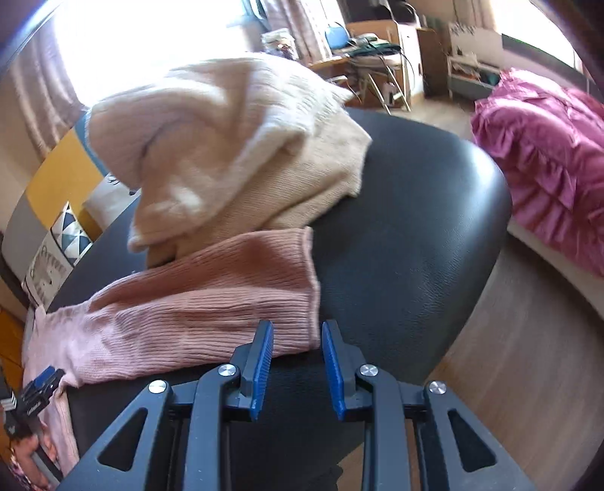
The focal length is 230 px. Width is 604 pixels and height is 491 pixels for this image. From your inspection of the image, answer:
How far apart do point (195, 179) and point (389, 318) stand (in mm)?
204

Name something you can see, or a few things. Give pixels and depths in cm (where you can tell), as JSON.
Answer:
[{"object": "cream sweater", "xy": [234, 150], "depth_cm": 19.1}, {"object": "bright pink ruffled cloth", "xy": [540, 159]}]

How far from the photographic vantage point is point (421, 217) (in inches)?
7.55

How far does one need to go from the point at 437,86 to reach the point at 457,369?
7.617 feet

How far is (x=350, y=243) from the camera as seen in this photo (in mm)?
198

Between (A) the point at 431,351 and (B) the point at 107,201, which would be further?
(B) the point at 107,201

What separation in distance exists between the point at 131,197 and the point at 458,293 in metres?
0.927

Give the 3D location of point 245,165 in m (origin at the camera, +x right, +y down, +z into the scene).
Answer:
(-0.045, -0.085, 0.186)

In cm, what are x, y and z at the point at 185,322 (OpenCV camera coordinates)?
(-8.9, 4.6, 16.7)

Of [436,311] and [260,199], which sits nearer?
[436,311]

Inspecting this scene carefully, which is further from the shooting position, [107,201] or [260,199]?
[107,201]

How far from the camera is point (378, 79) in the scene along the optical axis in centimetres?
108.7

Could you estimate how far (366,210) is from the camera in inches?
8.43

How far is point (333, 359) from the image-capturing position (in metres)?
0.086

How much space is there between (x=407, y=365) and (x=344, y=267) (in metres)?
0.091

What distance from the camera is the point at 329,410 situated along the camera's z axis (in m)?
0.126

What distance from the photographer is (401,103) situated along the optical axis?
51.40 inches

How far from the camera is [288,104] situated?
7.06 inches
